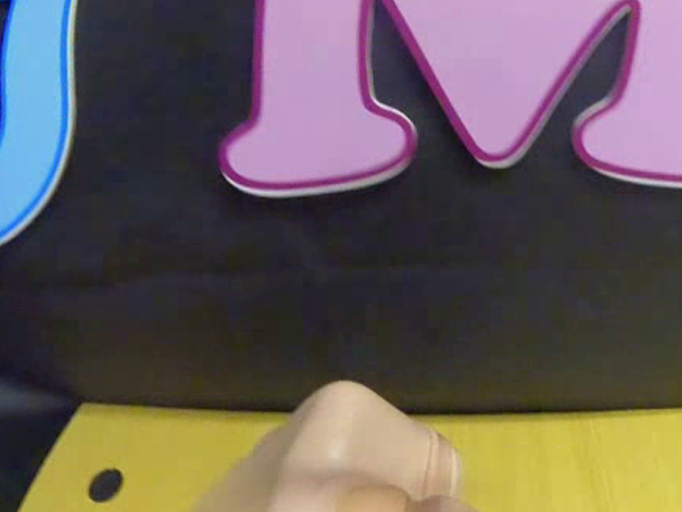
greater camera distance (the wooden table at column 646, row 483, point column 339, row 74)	The wooden table at column 646, row 483
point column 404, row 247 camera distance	343 mm
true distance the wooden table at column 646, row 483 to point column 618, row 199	309 mm
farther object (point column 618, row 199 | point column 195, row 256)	Point column 195, row 256
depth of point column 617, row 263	317 mm
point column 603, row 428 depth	424 mm
